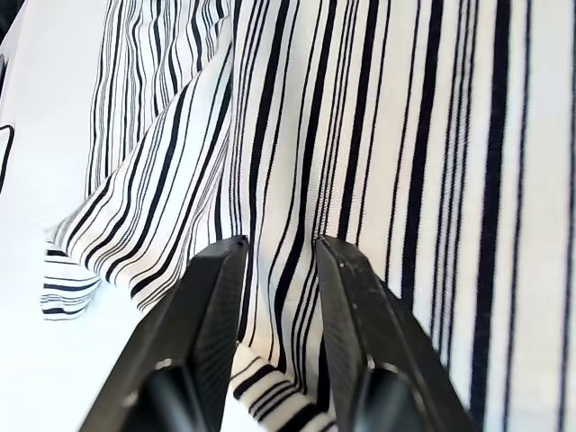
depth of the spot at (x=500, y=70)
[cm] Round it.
8
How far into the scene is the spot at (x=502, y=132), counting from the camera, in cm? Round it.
8
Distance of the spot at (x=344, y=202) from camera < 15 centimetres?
yes
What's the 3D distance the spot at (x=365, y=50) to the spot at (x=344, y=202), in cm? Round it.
6
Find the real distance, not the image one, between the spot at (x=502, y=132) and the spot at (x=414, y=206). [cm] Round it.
3
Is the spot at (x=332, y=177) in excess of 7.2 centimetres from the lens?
yes
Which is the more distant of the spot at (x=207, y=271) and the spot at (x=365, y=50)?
spot at (x=365, y=50)
